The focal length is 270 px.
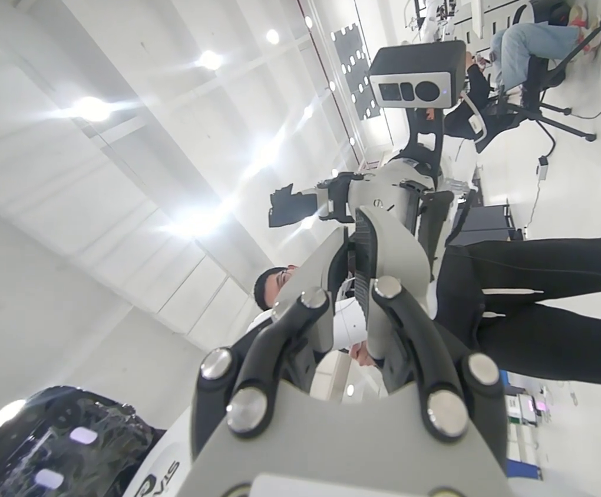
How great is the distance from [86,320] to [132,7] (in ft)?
11.379

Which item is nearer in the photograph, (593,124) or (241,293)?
(593,124)

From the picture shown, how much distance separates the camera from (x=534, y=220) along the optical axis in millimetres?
2616

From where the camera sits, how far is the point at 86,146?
10.041ft

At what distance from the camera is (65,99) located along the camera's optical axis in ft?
9.816

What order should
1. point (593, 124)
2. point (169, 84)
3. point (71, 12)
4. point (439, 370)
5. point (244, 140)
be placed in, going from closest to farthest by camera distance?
point (439, 370) < point (593, 124) < point (71, 12) < point (169, 84) < point (244, 140)

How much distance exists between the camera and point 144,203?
3437 millimetres

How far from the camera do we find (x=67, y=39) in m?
2.901

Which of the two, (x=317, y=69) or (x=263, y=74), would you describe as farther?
(x=317, y=69)

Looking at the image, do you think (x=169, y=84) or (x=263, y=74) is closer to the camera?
(x=169, y=84)

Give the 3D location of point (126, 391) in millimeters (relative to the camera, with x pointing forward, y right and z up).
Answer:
(3536, -1863, -1553)

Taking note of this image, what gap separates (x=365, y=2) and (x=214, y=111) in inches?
149.22

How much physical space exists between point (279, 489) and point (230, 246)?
166.33 inches

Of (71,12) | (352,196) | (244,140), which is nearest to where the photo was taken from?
(352,196)

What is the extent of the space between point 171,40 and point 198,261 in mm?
2789

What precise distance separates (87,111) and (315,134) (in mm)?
3335

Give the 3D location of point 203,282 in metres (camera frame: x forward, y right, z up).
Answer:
(3.884, -1.242, -0.425)

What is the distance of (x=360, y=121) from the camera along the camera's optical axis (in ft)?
19.587

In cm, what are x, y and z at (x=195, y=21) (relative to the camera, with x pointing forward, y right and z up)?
(355.8, -136.8, 303.5)

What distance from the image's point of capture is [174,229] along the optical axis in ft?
11.931

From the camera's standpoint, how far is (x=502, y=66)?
1.427 meters

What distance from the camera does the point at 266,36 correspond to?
429.1cm

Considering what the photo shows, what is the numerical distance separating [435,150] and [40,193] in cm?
364.5
